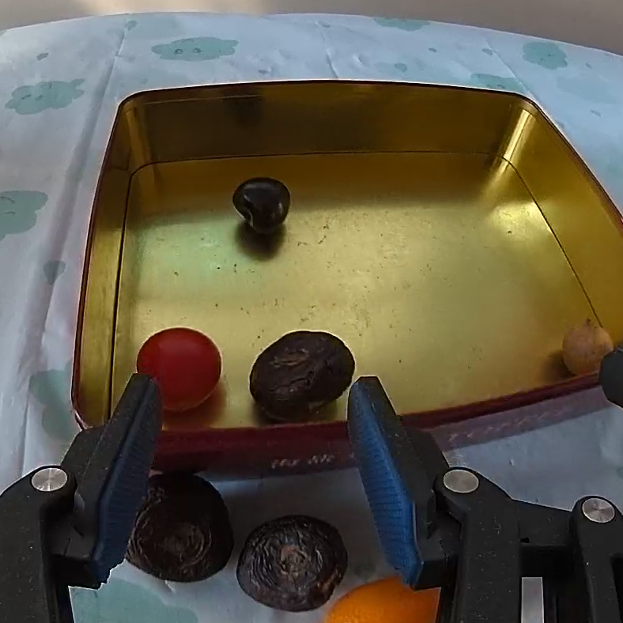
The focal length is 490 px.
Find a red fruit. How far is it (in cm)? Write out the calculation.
Location: (186, 364)
Edges: (158, 332), (205, 399)
Size in the image = √((205 − 158)² + (399 − 332)²) = 82 px
Physical size ≈ 3.0 cm
Depth = focal length × physical size ÷ size in the image = 490 × 3.0 ÷ 82 = 17.9 cm
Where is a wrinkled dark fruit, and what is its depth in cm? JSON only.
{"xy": [291, 564], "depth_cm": 12.8}
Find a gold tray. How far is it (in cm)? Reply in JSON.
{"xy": [449, 235], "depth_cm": 24.0}
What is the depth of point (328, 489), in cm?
16.2
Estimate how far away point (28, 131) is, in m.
0.299
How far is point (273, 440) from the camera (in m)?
0.131
